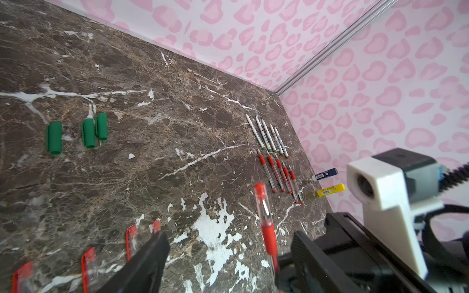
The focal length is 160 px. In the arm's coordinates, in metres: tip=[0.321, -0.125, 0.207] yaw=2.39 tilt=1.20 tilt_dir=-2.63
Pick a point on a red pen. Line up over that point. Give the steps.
Red pen: pixel (262, 205)
Where the gripper would land: (132, 260)
Offset right in the image ≈ 0.046 m
Offset up in the image ≈ 0.029 m
Image right, in the arm's axes = (cos(yaw), sin(yaw)) = (cos(2.39), sin(2.39)) = (-0.731, 0.683)
Image up, in the arm's axes = (-sin(yaw), cos(yaw)) = (-0.683, -0.731)
Move = offset right · image right + offset up · image up = 0.046 · (-0.731, 0.683) + 0.029 · (-0.683, -0.731) = (-0.053, 0.010) m
Target = tip + move = (0.321, -0.125) + (-0.053, 0.010) = (0.268, -0.115) m
Distance to move = √((-0.053)² + 0.010²) = 0.054 m
Already lined up (within 0.02 m)? 0.054 ≥ 0.02, so no
